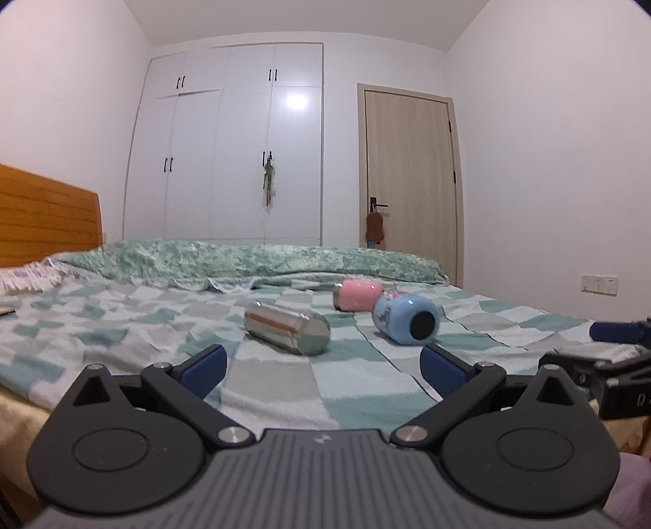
Let me know whether the blue cup at (405, 320) is farther from the camera than 97 centimeters.
nope

Give me the difference in range between the steel cup at (287, 328) and the checked bedspread at (358, 379), the first being farther. Use a full sentence.
The depth of the steel cup at (287, 328) exceeds that of the checked bedspread at (358, 379) by 10 centimeters.

Measure the straight-line distance from the spot at (146, 140) to the blue cup at (405, 320). Use a full sentence.
The straight-line distance between the spot at (146, 140) and the blue cup at (405, 320) is 270 centimeters.

Tell me which of the pink cup at (358, 294) and the spot at (328, 12) is more distant from the lens. Use a full sentence.
Given the pink cup at (358, 294) and the spot at (328, 12), the farther one from the lens is the spot at (328, 12).

From where the camera sits, does the rumpled green quilt at (244, 261) lie nearer than the door at (411, 179)?
yep

Estimate depth: the spot at (195, 131). Use a full sentence.
From where the picture was taken, the spot at (195, 131) is about 220 centimeters away.

Please estimate how far the checked bedspread at (358, 379) lies from the door at (411, 179). Use a full sentence.
distance from the checked bedspread at (358, 379) to the door at (411, 179) is roughly 233 centimeters

How far do you reckon the white wardrobe at (228, 151) is from the spot at (195, 131)? Use a full sentence.
The spot at (195, 131) lies at a distance from the white wardrobe at (228, 151) of about 37 centimeters.

